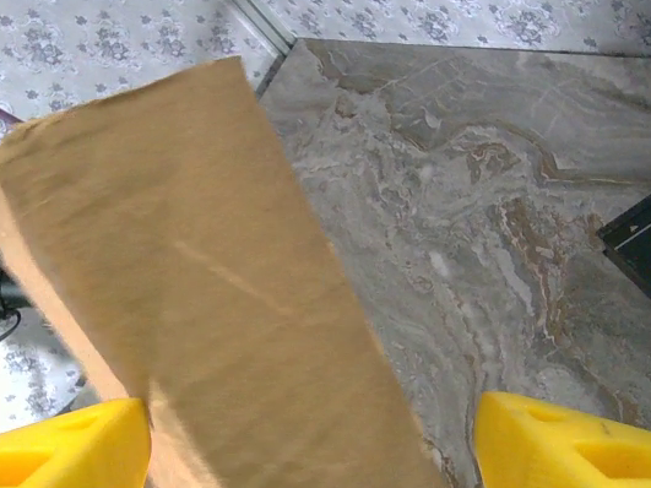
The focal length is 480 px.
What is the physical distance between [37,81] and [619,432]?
0.706 metres

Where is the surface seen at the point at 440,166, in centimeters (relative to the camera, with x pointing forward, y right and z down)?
(52.5, 12.5, -8.5)

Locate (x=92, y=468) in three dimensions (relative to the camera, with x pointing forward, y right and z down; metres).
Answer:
(0.071, -0.035, 0.034)

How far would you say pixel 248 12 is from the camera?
0.743m

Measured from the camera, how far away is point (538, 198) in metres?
0.448

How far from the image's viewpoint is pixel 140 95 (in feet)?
0.311

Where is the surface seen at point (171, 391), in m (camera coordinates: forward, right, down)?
(0.092, -0.030, 0.029)

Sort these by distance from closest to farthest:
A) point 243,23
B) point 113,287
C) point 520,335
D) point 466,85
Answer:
1. point 113,287
2. point 520,335
3. point 466,85
4. point 243,23

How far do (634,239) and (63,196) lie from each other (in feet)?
1.247

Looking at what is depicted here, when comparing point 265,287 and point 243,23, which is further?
point 243,23

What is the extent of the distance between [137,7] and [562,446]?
737mm

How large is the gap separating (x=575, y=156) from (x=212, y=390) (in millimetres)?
444

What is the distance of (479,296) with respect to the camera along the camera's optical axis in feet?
1.452

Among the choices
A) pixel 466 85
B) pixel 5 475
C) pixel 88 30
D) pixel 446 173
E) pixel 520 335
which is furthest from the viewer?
pixel 88 30

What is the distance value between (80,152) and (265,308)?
0.159 feet

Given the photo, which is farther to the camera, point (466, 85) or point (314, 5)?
point (314, 5)

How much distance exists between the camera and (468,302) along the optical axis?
446 mm

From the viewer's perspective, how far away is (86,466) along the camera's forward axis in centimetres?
6.9

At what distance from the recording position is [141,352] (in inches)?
3.62

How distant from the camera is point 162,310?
95 mm

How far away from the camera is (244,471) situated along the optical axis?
9.6cm

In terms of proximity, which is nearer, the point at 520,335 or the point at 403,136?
the point at 520,335

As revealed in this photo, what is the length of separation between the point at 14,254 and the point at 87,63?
638 mm
